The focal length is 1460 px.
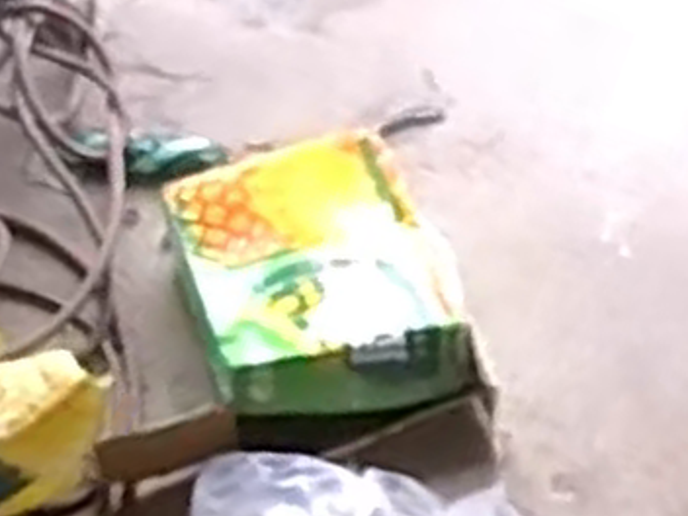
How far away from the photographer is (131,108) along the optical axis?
1.85 m

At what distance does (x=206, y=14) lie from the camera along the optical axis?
1986 mm

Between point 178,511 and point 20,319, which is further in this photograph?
point 20,319

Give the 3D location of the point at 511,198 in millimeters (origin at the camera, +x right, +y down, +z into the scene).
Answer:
(208, -74, 1807)

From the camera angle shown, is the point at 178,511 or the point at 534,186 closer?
the point at 178,511

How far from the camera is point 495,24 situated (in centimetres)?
192.9

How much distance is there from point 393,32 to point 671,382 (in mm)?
613

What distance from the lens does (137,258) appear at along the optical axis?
1.74 m

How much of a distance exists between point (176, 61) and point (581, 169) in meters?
0.56

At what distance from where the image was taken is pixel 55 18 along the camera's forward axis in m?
1.85

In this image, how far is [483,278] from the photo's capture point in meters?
1.79

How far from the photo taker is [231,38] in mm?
1966

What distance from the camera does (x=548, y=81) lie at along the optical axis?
185.7 centimetres

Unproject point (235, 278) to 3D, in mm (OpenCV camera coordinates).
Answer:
(-118, 22, 1622)

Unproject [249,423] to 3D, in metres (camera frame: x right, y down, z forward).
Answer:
(-0.098, 0.173, 1.543)

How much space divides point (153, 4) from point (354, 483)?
0.82m

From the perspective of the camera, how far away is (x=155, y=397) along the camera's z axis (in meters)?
1.66

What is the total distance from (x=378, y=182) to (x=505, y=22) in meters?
0.39

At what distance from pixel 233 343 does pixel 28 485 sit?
253 millimetres

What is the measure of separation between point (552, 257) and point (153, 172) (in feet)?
1.62
